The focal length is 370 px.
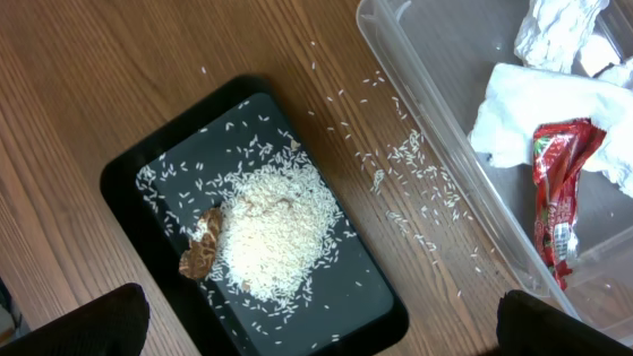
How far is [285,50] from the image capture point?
34.9 cm

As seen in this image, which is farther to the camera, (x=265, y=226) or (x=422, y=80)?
(x=265, y=226)

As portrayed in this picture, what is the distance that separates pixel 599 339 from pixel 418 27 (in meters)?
0.317

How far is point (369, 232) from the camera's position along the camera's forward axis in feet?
1.159

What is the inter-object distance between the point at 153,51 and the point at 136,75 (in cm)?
2.9

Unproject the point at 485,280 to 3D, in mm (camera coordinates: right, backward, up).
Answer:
(160, -344, -98)

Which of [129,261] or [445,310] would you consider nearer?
[445,310]

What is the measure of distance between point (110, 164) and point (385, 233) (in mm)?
268

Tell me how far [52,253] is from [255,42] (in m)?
0.311

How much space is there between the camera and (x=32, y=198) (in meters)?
0.395

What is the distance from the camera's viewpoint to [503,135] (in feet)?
1.010

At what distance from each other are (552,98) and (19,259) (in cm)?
54.4

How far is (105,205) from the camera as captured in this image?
384 millimetres

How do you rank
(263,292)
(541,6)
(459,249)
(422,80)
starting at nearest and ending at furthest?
(422,80), (541,6), (459,249), (263,292)

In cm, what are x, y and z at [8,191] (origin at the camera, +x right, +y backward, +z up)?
(-32.9, -39.8, -1.4)

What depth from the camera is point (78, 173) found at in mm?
385

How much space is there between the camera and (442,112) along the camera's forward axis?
250 millimetres

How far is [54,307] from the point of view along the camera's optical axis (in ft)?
1.320

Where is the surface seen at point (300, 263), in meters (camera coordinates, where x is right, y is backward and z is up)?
(-0.015, -0.361, -0.084)

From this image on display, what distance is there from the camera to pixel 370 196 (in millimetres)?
350

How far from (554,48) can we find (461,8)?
8.6cm

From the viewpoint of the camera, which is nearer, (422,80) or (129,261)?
(422,80)

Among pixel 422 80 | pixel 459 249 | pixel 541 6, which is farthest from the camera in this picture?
pixel 459 249
